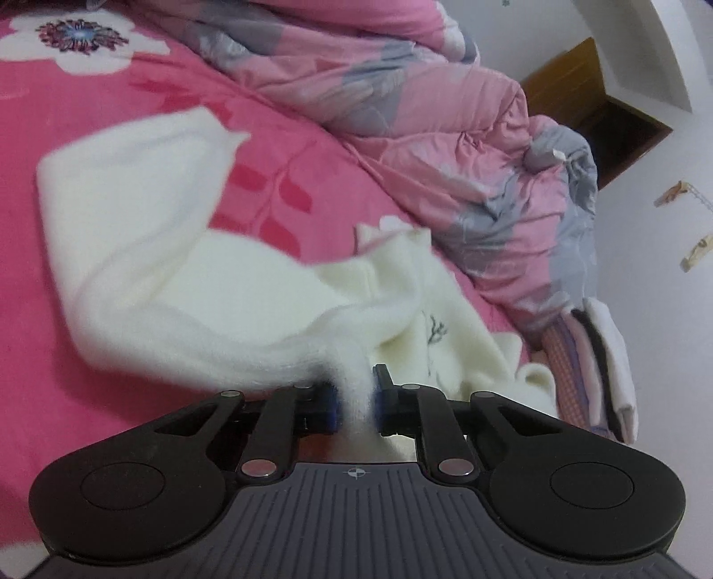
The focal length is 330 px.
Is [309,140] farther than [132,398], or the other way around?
[309,140]

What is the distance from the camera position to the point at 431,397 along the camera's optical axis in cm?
9.3

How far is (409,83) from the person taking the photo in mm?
467

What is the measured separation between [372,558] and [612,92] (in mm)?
3255

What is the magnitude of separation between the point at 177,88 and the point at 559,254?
774 millimetres

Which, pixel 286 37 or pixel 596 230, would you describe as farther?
pixel 596 230

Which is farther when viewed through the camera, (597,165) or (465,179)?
(597,165)

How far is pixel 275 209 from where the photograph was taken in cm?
30.5

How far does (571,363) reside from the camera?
1.871 feet

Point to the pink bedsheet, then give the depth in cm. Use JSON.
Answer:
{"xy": [110, 97], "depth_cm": 20.0}

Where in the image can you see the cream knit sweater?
(148, 267)

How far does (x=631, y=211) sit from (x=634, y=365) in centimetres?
94.1

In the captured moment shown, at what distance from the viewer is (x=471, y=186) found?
520 millimetres

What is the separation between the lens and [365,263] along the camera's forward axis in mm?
294

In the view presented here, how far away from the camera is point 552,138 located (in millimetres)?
610

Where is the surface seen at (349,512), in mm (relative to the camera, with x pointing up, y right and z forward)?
(-39, -2, 50)

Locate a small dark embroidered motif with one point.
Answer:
[435,332]

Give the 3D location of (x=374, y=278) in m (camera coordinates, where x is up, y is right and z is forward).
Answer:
(0.013, 0.014, 0.288)

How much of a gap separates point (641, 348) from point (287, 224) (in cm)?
165.6

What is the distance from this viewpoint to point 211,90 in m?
0.329
